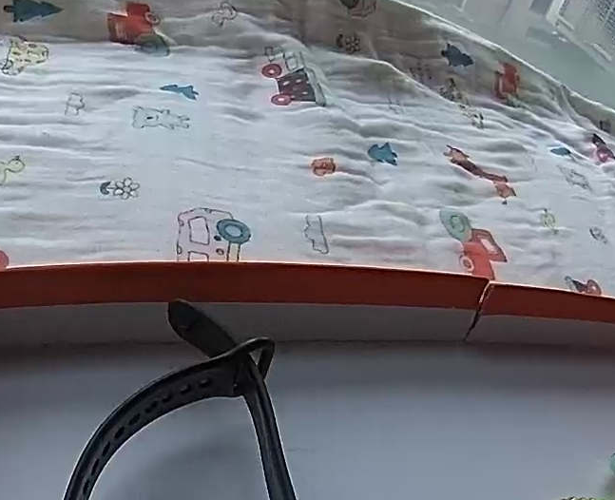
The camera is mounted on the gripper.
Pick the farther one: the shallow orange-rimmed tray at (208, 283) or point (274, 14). It would be point (274, 14).
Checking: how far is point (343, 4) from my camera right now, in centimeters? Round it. 35 centimeters, roughly.
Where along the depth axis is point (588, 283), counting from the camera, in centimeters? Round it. It's roughly 30 centimeters from the lens.
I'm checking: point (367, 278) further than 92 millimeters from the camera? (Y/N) Y
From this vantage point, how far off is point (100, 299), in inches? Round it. The camera is 6 inches from point (100, 299).
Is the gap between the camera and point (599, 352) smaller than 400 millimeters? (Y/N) Y
